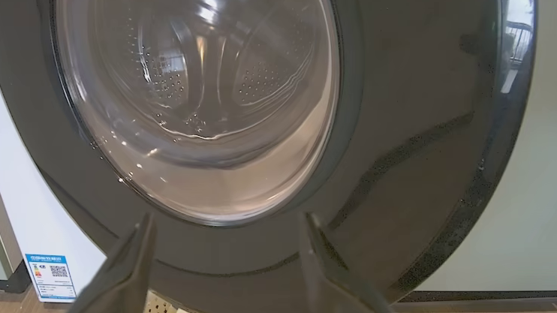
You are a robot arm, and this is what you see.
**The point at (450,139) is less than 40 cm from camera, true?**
Yes

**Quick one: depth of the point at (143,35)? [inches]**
16.2 in

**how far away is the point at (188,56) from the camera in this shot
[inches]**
16.8 in

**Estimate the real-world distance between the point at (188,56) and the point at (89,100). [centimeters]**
12.5 cm

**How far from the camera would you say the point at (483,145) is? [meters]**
0.180 m

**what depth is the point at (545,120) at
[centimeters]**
49.8 cm

